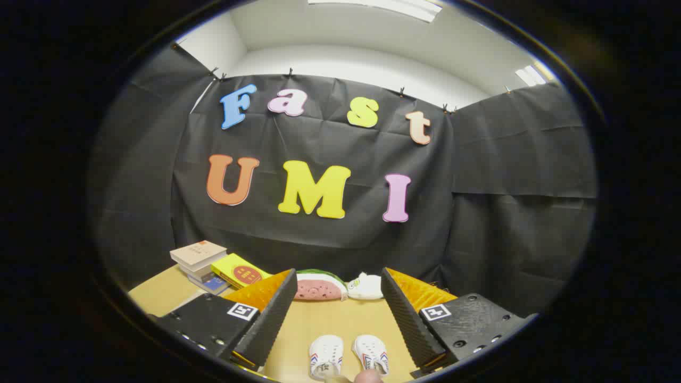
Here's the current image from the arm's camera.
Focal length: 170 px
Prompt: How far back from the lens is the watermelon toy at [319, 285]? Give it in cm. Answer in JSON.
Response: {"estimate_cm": 56.2}

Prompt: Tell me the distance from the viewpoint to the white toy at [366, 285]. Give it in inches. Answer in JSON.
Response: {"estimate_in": 23.4}

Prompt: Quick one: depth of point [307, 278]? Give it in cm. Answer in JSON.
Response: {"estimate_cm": 56.2}

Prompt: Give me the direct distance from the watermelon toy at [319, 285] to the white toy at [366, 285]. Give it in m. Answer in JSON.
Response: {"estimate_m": 0.187}

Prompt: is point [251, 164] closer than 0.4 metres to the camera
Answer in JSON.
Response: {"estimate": false}

